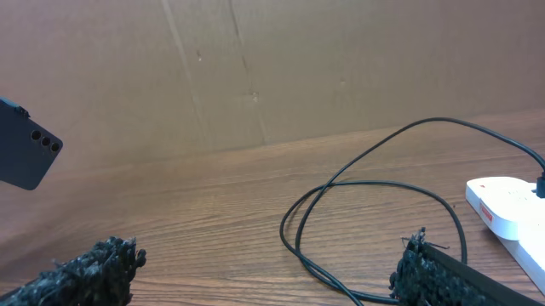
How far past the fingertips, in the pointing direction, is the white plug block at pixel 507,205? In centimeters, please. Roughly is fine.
about 15 centimeters
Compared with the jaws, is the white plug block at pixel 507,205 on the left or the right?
right
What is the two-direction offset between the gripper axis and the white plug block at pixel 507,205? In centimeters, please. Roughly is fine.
right by 23 centimeters and down by 8 centimeters
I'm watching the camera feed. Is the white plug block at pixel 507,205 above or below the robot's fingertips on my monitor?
above
